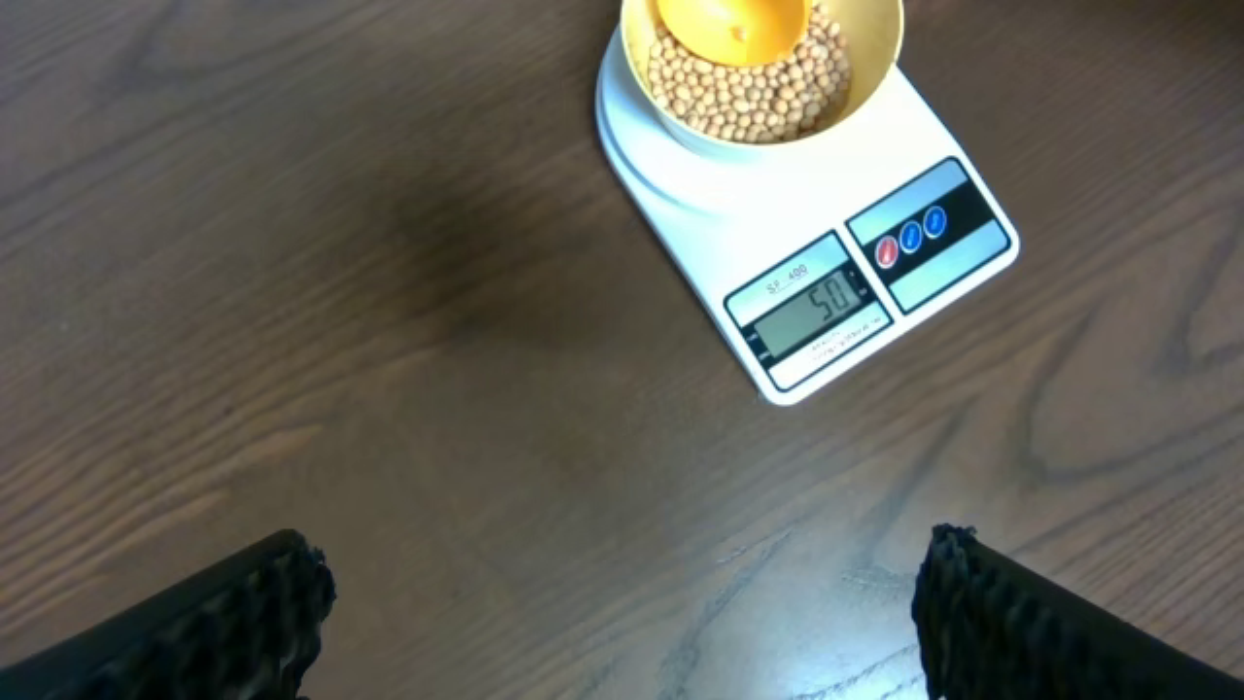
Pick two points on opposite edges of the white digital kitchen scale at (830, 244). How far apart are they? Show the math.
True span ≈ 15.2 cm
Edges: (666, 245), (911, 84)
Apparent span = sqrt((911 - 666)^2 + (245 - 84)^2) = 293 px
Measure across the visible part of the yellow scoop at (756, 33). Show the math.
True span ≈ 6.0 cm
Edges: (671, 33), (805, 33)
Apparent span = 805 - 671 = 134 px
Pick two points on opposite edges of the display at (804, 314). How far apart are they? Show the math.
True span ≈ 5.2 cm
Edges: (762, 341), (849, 287)
Apparent span = sqrt((849 - 762)^2 + (341 - 287)^2) = 102 px
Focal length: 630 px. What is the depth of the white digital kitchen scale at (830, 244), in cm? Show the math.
Distance from the camera = focal length * true span / apparent span = 630 * 15.2 / 293 = 32.7 cm
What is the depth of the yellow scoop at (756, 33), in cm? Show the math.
Distance from the camera = focal length * true span / apparent span = 630 * 6.0 / 134 = 28.2 cm
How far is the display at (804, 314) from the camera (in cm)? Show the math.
Distance from the camera = focal length * true span / apparent span = 630 * 5.2 / 102 = 32.1 cm
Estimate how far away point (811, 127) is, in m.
0.292
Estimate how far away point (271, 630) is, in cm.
8.3
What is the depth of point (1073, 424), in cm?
31.2
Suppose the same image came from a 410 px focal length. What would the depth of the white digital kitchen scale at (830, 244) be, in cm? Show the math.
Distance from the camera = focal length * true span / apparent span = 410 * 15.2 / 293 = 21.3 cm
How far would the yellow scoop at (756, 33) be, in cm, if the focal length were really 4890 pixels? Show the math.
Distance from the camera = focal length * true span / apparent span = 4890 * 6.0 / 134 = 219.0 cm
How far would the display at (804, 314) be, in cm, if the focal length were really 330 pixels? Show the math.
Distance from the camera = focal length * true span / apparent span = 330 * 5.2 / 102 = 16.8 cm
